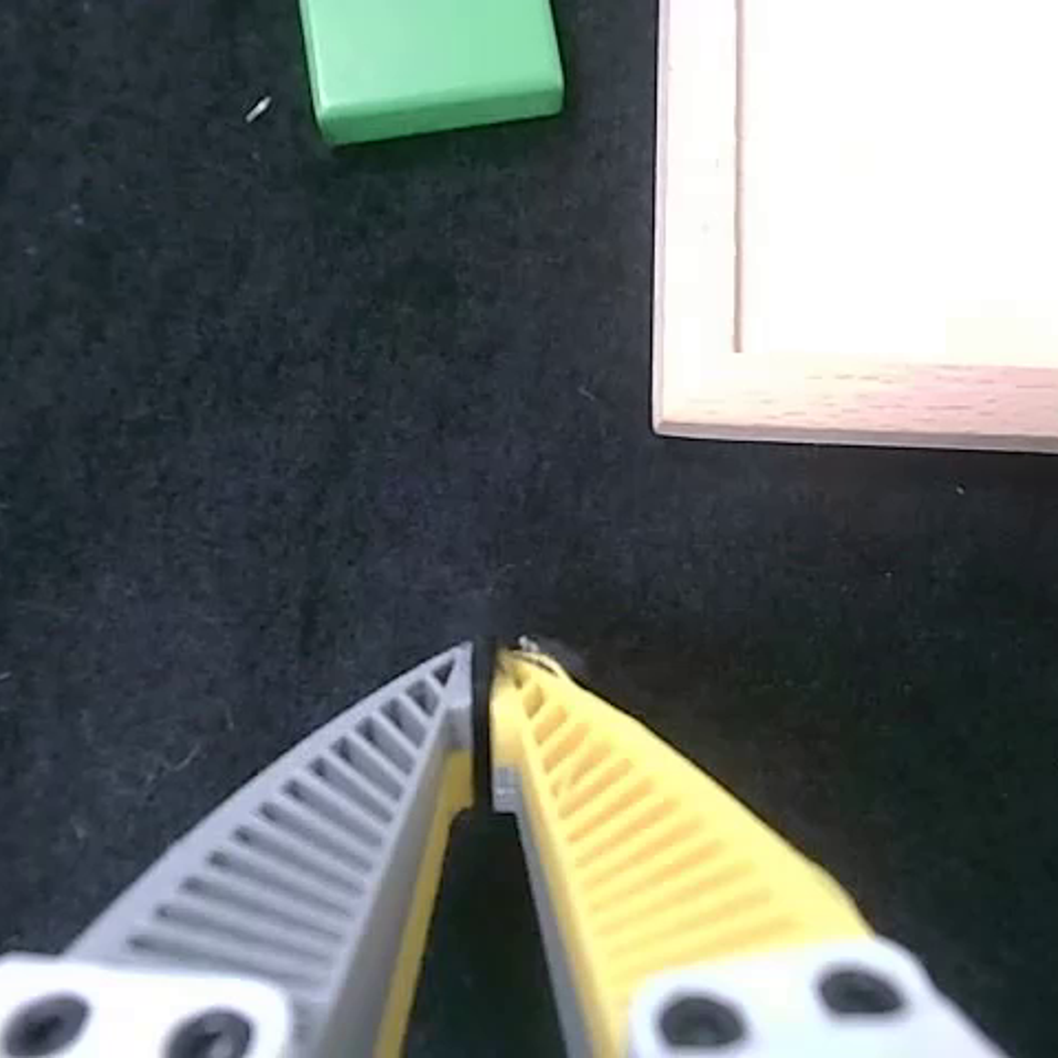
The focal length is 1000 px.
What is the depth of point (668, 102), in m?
0.144
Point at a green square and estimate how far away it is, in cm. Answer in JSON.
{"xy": [430, 62], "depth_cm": 14.0}
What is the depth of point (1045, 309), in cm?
14.3
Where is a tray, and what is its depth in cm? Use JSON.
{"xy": [913, 404], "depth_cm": 13.7}
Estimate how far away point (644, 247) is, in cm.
14.6
